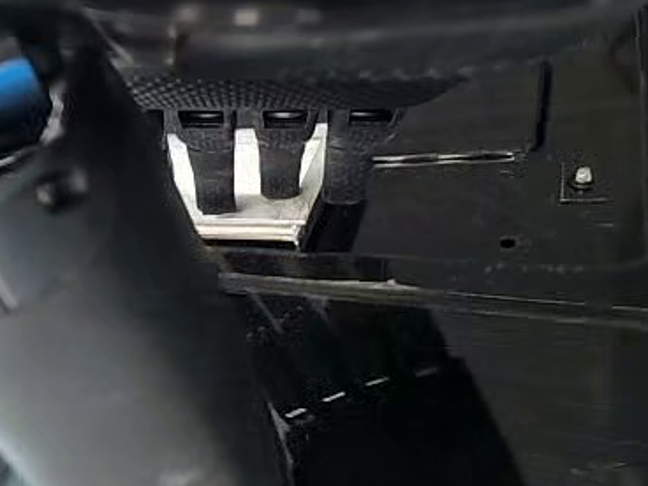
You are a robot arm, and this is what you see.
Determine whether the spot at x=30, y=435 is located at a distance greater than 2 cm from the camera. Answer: Yes.
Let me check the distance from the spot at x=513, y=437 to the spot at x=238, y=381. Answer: 6.6 cm.
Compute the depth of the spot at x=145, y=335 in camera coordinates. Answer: 6.1 cm.
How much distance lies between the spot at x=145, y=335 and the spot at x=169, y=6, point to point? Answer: 3.6 cm.
